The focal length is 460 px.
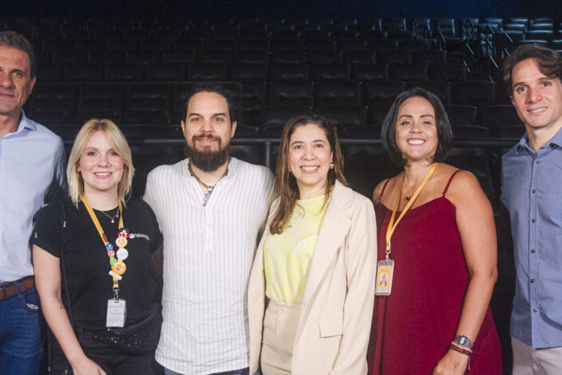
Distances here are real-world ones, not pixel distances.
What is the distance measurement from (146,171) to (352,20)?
811 centimetres

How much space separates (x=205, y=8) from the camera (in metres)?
10.4

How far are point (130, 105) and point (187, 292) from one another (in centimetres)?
413

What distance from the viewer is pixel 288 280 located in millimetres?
1465

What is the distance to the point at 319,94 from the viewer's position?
5172mm

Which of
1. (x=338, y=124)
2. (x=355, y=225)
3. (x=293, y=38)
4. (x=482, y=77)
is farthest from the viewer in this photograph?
(x=293, y=38)

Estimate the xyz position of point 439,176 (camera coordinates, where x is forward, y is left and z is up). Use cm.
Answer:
(155, -53, 4)

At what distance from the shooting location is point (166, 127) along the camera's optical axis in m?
3.79

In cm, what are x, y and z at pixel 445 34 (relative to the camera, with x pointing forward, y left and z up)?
(940, -326, 301)

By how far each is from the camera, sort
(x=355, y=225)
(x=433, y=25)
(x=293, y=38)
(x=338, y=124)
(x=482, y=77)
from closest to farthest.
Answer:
(x=355, y=225) < (x=338, y=124) < (x=482, y=77) < (x=293, y=38) < (x=433, y=25)

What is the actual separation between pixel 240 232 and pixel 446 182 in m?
0.70

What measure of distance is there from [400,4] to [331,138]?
10020 mm

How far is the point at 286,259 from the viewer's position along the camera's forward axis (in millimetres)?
1473

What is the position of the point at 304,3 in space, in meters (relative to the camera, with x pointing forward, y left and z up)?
(10.42, -0.51, 4.03)

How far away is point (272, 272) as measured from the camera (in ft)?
4.89

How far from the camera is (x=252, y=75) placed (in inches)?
237

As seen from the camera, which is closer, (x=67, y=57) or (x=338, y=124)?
(x=338, y=124)

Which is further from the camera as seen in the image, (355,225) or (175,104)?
(175,104)

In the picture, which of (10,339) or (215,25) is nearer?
(10,339)

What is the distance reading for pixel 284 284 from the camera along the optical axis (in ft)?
4.81

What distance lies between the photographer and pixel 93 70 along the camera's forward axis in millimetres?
5916

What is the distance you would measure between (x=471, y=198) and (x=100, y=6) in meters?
10.7

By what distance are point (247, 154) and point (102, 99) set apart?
8.29 ft
